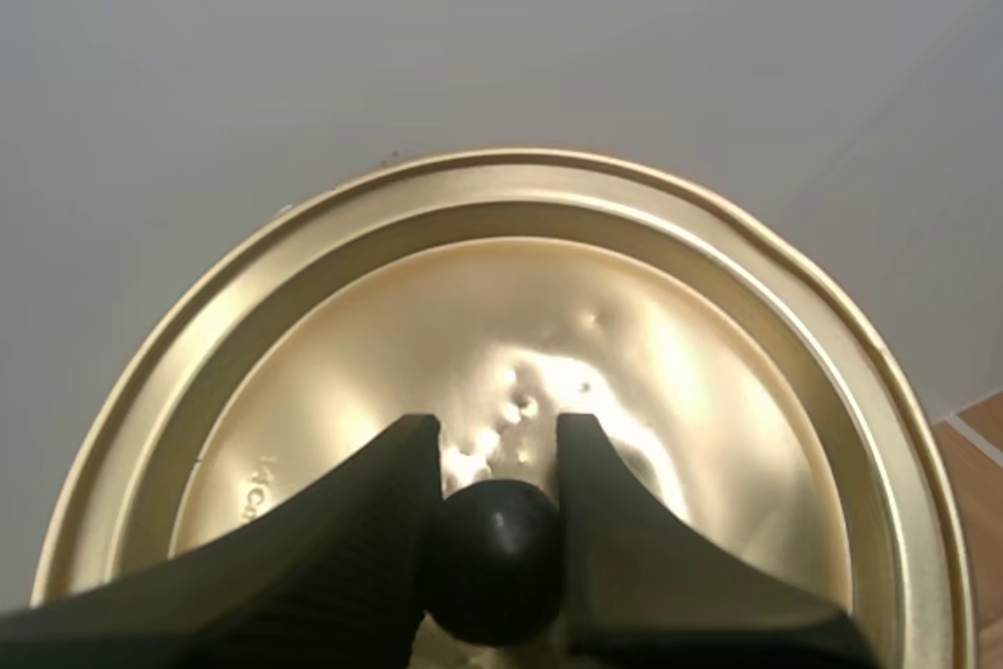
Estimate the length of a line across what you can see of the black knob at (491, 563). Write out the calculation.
True span ≈ 2.6 cm
Edge pixels: (481, 643), (503, 479)
Span in pixels = √((503 − 481)² + (643 − 479)²) = 165 px
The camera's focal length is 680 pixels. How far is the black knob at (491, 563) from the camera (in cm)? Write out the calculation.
Depth = focal length × true span / span in pixels = 680 × 2.6 / 165 = 10.7 cm
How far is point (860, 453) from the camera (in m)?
0.133
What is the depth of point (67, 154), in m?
0.231
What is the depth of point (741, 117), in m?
0.329
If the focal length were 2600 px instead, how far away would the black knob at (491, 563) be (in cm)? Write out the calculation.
Depth = focal length × true span / span in pixels = 2600 × 2.6 / 165 = 41.0 cm
